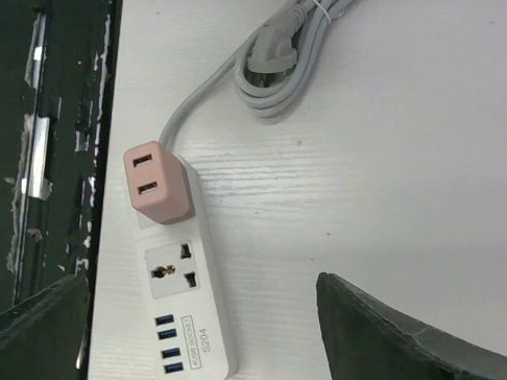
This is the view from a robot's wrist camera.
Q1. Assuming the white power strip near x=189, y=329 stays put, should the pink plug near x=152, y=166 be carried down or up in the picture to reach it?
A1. down

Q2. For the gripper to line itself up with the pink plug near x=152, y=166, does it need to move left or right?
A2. left

